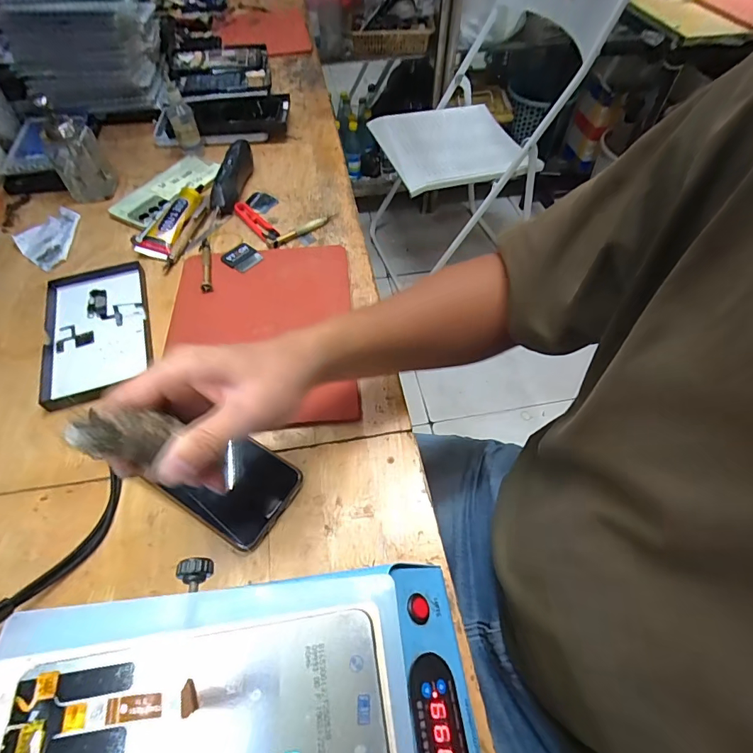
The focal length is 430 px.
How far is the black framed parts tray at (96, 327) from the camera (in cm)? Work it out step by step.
Opposite edges: (93, 270), (93, 399)
Actual size across the view ≈ 14.3 cm
Apparent size = 399 − 270 = 129 px
Depth = focal length × actual size / apparent size = 430 × 14.3 / 129 = 47.7 cm
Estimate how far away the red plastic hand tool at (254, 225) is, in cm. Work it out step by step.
Opposite edges: (236, 203), (275, 240)
Actual size across the view ≈ 7.3 cm
Apparent size = √((275 − 236)² + (240 − 203)²) = 54 px
Depth = focal length × actual size / apparent size = 430 × 7.3 / 54 = 58.1 cm
